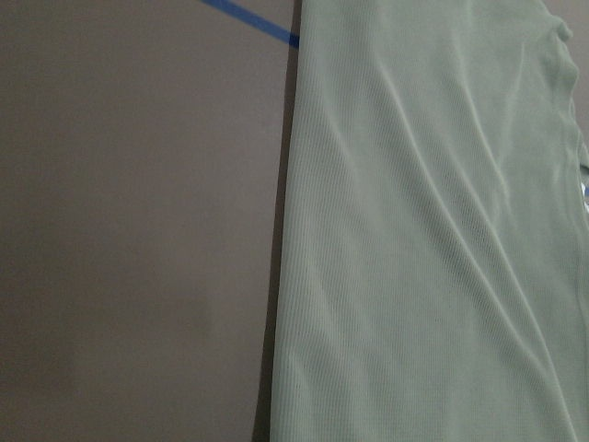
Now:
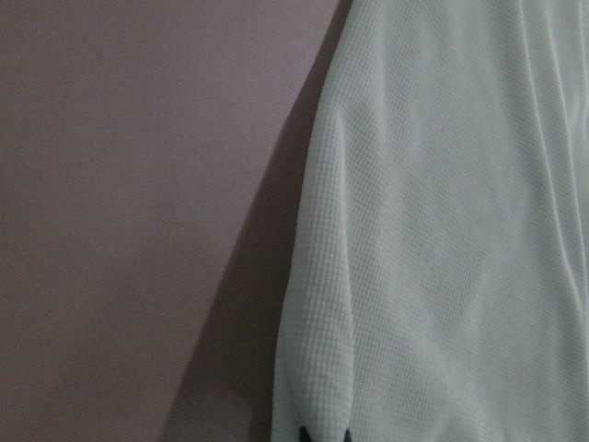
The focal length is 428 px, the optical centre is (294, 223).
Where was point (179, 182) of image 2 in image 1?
out of view
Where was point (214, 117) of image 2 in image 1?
[205, 407]
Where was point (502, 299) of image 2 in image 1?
[474, 404]
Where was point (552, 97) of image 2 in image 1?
[469, 209]
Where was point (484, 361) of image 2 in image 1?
out of view
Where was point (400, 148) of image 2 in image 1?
[353, 339]
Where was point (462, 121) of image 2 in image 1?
[397, 281]
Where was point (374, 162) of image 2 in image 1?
[335, 366]
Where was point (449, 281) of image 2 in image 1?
[425, 416]
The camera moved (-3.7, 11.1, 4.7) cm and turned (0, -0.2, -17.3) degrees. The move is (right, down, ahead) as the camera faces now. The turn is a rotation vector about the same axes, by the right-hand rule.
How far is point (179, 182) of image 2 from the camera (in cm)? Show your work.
Match in image 1: out of view, so can't triangulate
Depth ~ 15.0 cm
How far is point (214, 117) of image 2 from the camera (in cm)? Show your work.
Match in image 1: (205, 407)
Lens distortion: small
Without the rotation = (205, 407) rotated by (0, 0.2, 17.3) degrees = (156, 372)
Parallax in y = 372 - 117 = 255 px
Pixels from centre = 372 - 223 = 149 px
Depth = (focal length * move down - pixels from centre * move ahead) / parallax = (428 * 11.1 - 149 * 4.7) / 255 = (4750.8 - 700.3) / 255 = 4050.5 / 255 = 15.9 cm
